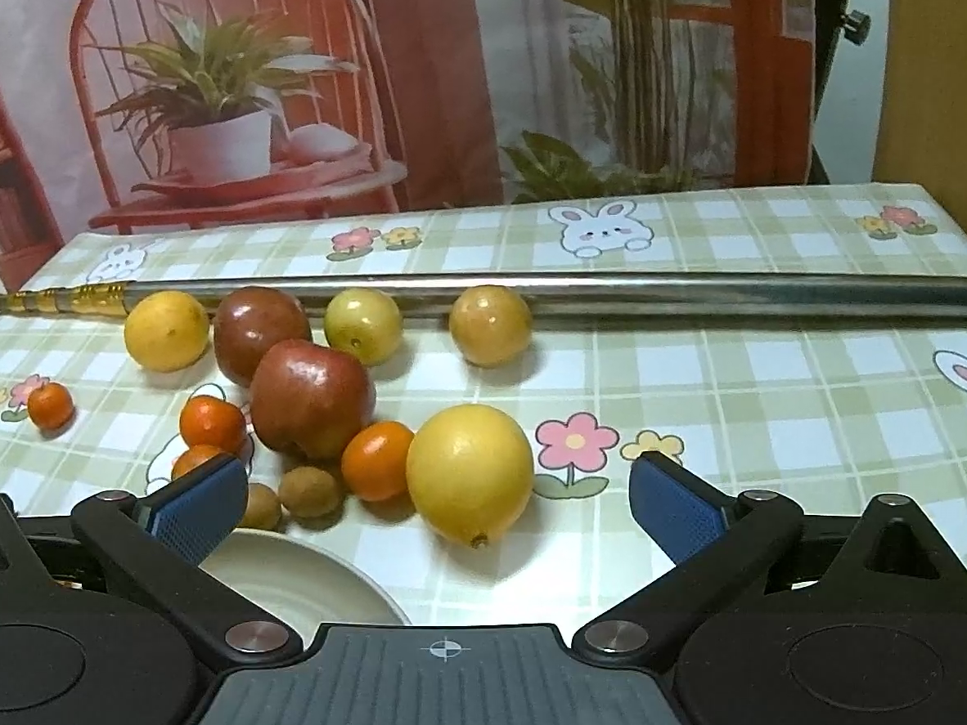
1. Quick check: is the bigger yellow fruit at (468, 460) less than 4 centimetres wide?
no
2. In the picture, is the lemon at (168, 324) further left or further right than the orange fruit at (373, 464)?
left
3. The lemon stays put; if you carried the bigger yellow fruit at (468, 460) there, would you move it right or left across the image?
left
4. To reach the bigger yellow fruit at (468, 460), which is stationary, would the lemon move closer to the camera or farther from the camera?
closer
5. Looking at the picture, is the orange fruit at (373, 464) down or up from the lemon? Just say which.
down
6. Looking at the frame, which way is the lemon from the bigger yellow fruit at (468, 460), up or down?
up
